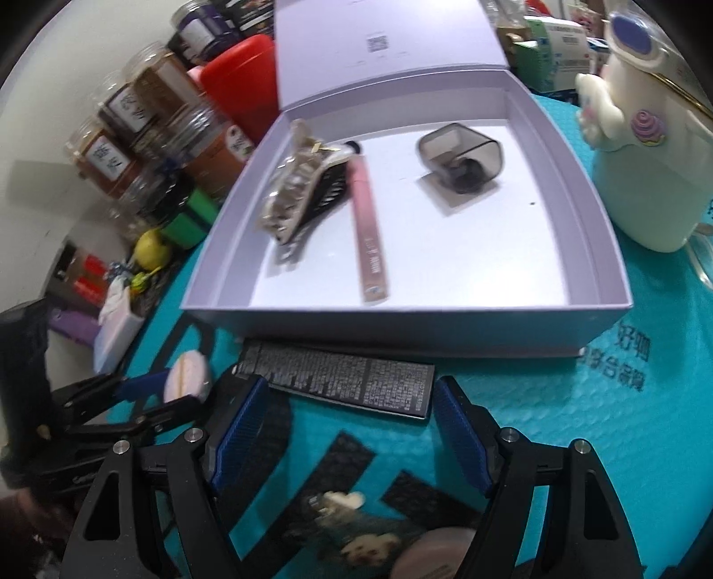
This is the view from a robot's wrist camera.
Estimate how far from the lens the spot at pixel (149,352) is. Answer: 23.7 centimetres
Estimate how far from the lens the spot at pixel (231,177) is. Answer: 26.2 centimetres
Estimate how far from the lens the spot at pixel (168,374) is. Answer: 18.9 centimetres
